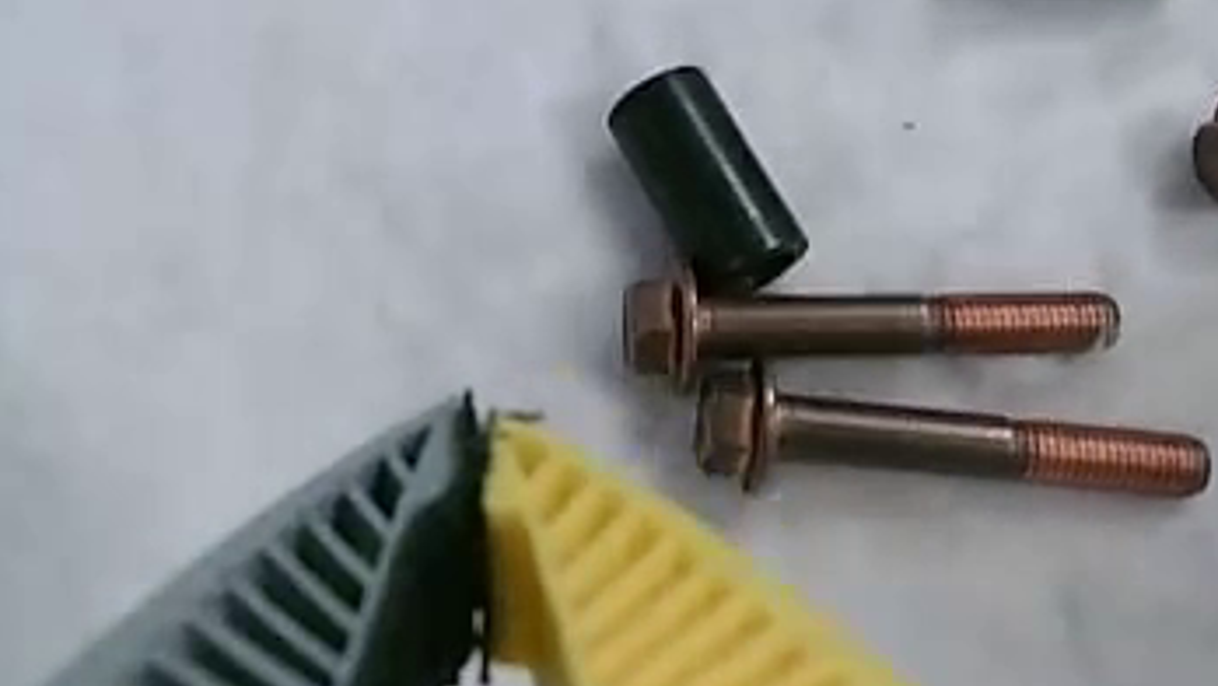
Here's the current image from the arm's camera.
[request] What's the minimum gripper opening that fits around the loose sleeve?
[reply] Around 0.7 inches, I'd say.
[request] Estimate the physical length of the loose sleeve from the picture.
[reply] Around 1.4 inches, longest side.
